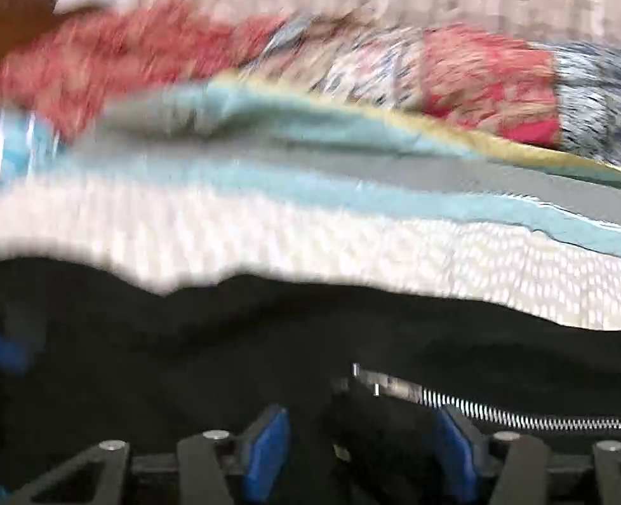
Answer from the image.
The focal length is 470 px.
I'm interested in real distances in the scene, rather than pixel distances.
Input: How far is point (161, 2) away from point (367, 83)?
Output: ~88.9 centimeters.
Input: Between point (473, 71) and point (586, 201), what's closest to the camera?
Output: Point (586, 201).
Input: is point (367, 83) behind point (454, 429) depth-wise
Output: Yes.
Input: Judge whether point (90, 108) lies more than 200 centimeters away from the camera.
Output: No.
